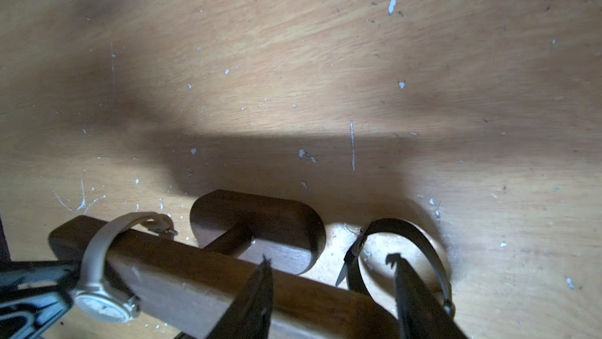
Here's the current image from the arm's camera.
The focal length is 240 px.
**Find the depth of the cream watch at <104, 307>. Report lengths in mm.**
approximately 134 millimeters

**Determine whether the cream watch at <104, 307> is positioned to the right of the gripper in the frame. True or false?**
false

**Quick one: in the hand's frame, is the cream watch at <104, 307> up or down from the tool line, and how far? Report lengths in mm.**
down 52 millimeters

